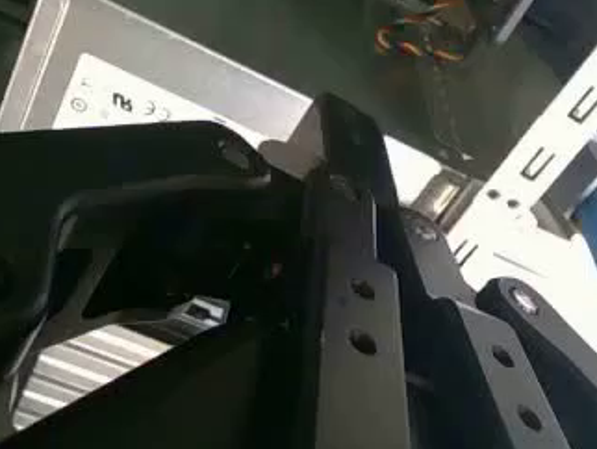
What is the depth value of the point at [225, 251]? A rough figure will do.

Approx. 11 cm

Is it the case that the point at [56, 56] is closer to the camera than the point at [457, 269]?

No

What distance separates the point at [184, 281] from the point at [56, 56]? A rough figure will do.

Approx. 13 cm

how far away is the point at [225, 251] from the point at [423, 397]
A rough figure will do.

Approx. 4 cm

Estimate the distance from the camera to the point at [184, 281]. A rough figure will do.

Approx. 11 cm

Please report the distance between the lens and the point at [423, 397]. A rough figure will do.

Approx. 9 cm

Compute the depth of the point at [343, 282] in camera coordinates. A rough figure will do.

Approx. 9 cm

